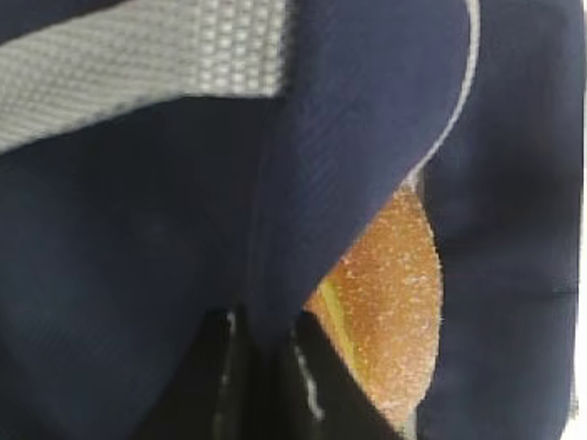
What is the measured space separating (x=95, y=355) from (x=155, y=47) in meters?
0.06

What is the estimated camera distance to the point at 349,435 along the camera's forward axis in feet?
0.28

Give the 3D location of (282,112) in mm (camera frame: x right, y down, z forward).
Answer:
(-1, -13, 98)

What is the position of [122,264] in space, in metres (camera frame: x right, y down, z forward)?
(-0.026, 0.007, 0.126)

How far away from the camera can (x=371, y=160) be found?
10.6 cm

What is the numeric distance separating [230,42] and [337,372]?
0.136 ft

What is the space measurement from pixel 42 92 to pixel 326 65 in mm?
38

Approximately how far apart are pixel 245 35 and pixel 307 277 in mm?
31

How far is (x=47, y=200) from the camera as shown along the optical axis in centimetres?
12.4

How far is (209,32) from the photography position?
0.09m

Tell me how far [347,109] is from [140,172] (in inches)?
1.45

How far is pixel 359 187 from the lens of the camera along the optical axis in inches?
4.14

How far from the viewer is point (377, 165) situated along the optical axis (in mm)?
107

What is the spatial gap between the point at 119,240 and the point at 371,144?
4.4cm

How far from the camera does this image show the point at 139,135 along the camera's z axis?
0.391 feet

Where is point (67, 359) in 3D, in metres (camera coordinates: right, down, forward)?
(-0.036, 0.022, 0.130)

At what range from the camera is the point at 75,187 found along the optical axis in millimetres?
123

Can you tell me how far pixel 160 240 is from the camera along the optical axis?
0.12 m
